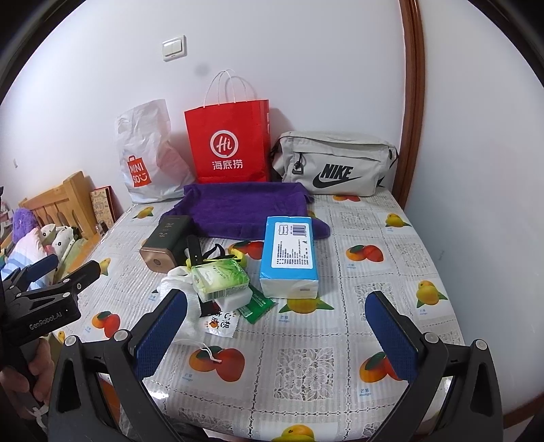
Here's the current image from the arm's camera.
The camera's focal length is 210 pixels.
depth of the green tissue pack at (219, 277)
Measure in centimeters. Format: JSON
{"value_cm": 28.5}
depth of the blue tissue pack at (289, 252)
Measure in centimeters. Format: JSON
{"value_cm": 34.3}
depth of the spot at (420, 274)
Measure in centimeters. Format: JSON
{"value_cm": 35.4}
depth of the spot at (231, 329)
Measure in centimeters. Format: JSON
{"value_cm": 29.3}
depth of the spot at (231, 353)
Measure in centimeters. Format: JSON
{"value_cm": 26.1}
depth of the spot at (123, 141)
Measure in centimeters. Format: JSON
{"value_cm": 46.0}
